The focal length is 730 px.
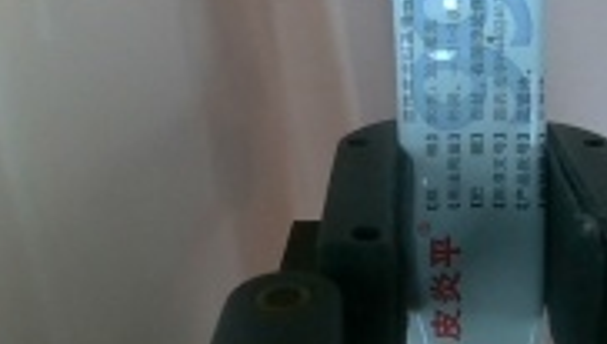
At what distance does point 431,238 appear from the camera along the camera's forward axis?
9.5cm

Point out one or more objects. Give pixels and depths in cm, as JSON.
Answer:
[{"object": "white ointment tube", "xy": [468, 125], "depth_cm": 9.1}]

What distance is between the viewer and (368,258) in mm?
76

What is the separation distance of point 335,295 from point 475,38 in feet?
0.122

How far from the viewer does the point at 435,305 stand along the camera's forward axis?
3.81 inches

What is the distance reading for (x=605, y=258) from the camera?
0.072 metres

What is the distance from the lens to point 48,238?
0.092 metres

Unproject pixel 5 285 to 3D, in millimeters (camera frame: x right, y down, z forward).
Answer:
(-32, 12, 85)

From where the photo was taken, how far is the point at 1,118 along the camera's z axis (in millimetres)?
87

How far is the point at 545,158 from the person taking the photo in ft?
0.301

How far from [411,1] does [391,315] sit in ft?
0.125

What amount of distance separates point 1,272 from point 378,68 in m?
0.113

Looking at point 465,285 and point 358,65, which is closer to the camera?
point 465,285

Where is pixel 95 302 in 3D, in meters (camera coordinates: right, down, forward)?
(-0.026, 0.017, 0.099)

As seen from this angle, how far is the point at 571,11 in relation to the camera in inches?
6.41
